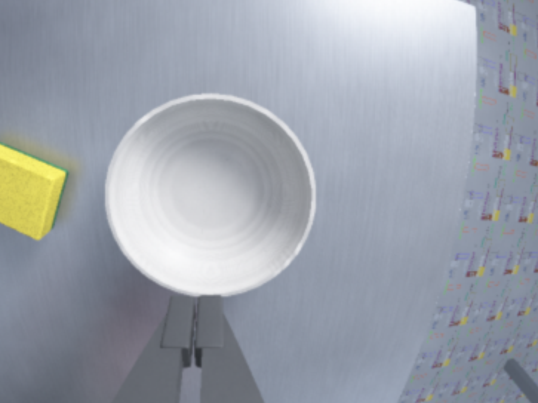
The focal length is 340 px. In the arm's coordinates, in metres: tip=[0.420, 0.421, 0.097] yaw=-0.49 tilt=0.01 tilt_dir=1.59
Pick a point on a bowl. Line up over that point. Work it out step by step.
Bowl: pixel (211, 194)
Where the gripper would land: (208, 194)
Gap right in the image ≈ 0.002 m
Gap up in the image ≈ 0.000 m
Image right, in the arm's axes = (cos(yaw), sin(yaw)) = (cos(-0.49), sin(-0.49)) = (0.882, -0.471)
Image up, in the arm's axes = (-sin(yaw), cos(yaw)) = (0.471, 0.882)
Move = gap right × image right + gap up × image up = 0.002 × (0.882, -0.471) + 0.000 × (0.471, 0.882) = (0.002, -0.001) m
New position = tip + move = (0.420, 0.421) + (0.002, -0.001) = (0.422, 0.420) m
Distance to move = √(0.002² + (-0.001)²) = 0.002 m
Already lined up (within 0.02 m)? 0.002 < 0.02, so yes
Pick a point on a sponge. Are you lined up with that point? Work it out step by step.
Sponge: pixel (14, 187)
Where the gripper would land: (208, 194)
Gap right in the image ≈ -0.149 m
Gap up in the image ≈ 0.019 m
Image right, in the arm's axes = (cos(yaw), sin(yaw)) = (cos(-0.49), sin(-0.49)) = (0.882, -0.471)
Image up, in the arm's axes = (-sin(yaw), cos(yaw)) = (0.471, 0.882)
Move = gap right × image right + gap up × image up = -0.149 × (0.882, -0.471) + 0.019 × (0.471, 0.882) = (-0.122, 0.087) m
New position = tip + move = (0.420, 0.421) + (-0.122, 0.087) = (0.298, 0.508) m
Distance to move = √((-0.122)² + 0.087²) = 0.150 m
Lined up (within 0.02 m)? 0.150 ≥ 0.02, so no
